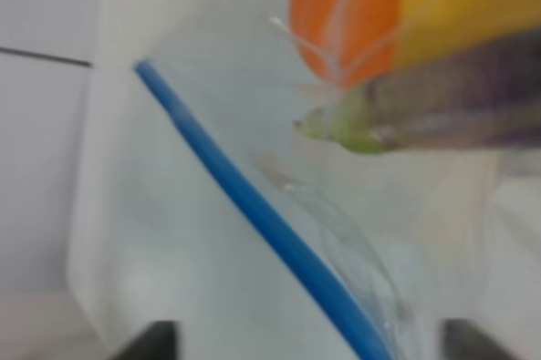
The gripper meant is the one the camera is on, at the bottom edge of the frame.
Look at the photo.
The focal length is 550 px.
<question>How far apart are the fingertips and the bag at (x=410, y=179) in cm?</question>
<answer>22.2cm</answer>
